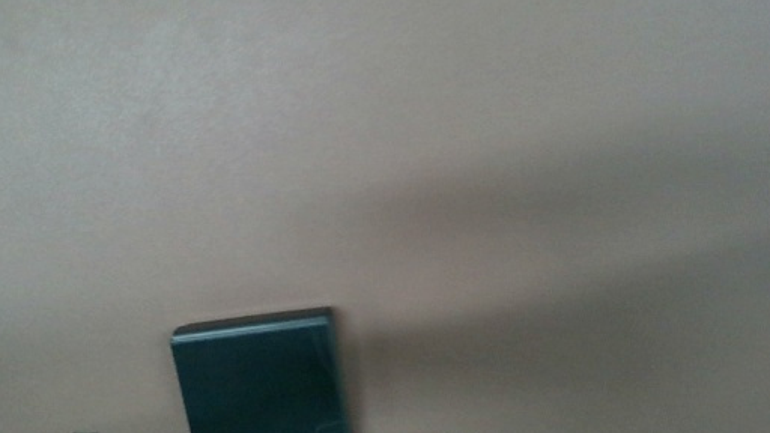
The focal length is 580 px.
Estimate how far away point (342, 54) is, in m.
0.243
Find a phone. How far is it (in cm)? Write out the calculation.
Location: (265, 403)
Opposite edges: (186, 418), (344, 396)
Size in pixels = √((344 - 186)² + (418 - 396)²) = 160 px
Physical size ≈ 7.2 cm
Depth = focal length × physical size / size in pixels = 580 × 7.2 / 160 = 26.1 cm
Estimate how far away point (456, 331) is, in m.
0.260
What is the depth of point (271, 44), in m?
0.245
